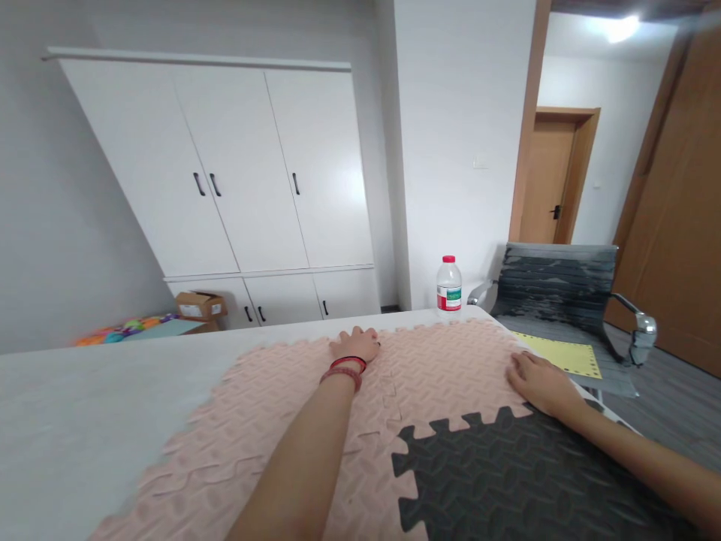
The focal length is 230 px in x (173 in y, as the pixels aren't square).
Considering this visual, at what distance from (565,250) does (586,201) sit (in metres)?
2.57

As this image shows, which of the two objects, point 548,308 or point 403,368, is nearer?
point 403,368

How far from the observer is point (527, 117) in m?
0.94

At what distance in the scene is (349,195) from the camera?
123.0 cm

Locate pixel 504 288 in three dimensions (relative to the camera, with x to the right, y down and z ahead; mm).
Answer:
(787, 135, 1170)

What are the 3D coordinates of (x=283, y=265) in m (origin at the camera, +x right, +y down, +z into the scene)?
(-0.423, -0.041, 1.437)

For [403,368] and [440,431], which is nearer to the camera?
[440,431]

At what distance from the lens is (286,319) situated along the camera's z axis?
163.8cm

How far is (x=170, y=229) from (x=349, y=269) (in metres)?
0.92

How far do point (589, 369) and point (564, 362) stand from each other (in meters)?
0.07

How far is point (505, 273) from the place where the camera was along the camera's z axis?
44.65 inches

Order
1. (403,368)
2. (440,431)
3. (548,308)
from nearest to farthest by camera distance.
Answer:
(440,431)
(403,368)
(548,308)

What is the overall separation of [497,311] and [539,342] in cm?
32.6

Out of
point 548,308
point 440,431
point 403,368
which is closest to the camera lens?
point 440,431

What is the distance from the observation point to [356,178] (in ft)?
3.91

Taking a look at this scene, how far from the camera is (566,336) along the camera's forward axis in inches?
33.74

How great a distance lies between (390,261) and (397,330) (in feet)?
4.55

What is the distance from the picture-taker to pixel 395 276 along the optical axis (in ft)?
6.41

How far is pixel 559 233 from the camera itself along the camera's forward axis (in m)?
2.79

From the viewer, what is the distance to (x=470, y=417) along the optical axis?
0.31 m

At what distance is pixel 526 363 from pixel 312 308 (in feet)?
4.46

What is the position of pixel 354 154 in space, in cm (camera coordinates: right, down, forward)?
(-2.8, -73.5, 113.7)
